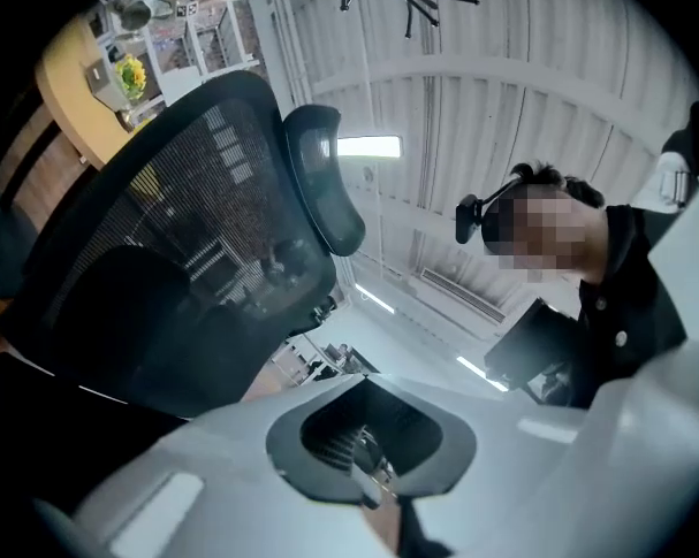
Operator: Figure out whether pixel (393, 200) or the headrest at (326, 195) is nearer the camera. Reply in plain English.
Robot: The headrest at (326, 195) is nearer.
Operator: Which is farther from the spot the photo was taken from, pixel (488, 184) or pixel (375, 339)? Reply in plain English.
Robot: Pixel (375, 339) is the farther one.
Operator: Which is at less depth: pixel (475, 310) or pixel (327, 334)? Reply in plain English.
Robot: The nearer one is pixel (475, 310).
Operator: Tell me the distance from the viewpoint to pixel (390, 151). Reply in plain English.
Robot: That's 1.26 m.
